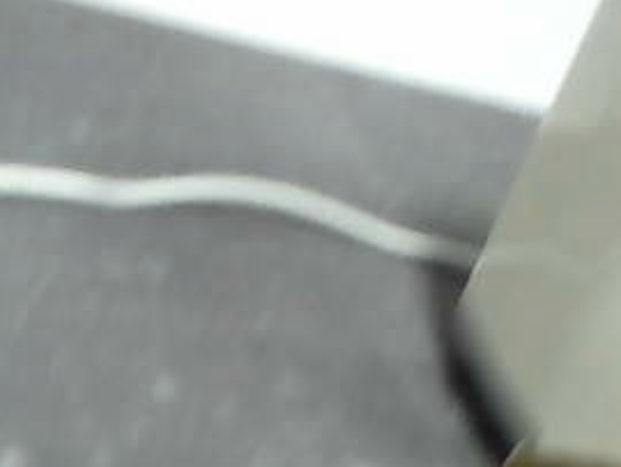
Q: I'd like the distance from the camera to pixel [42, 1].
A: ~70.8cm
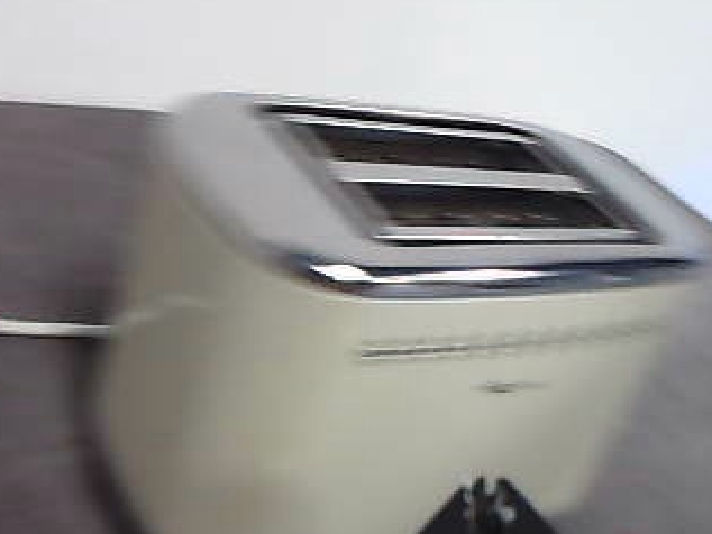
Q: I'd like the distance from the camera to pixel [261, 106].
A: ~45.8cm
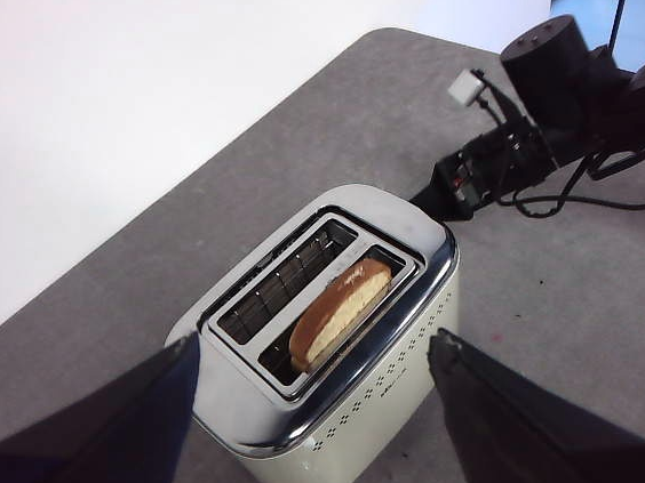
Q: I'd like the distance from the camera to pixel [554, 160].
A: ~48.9cm
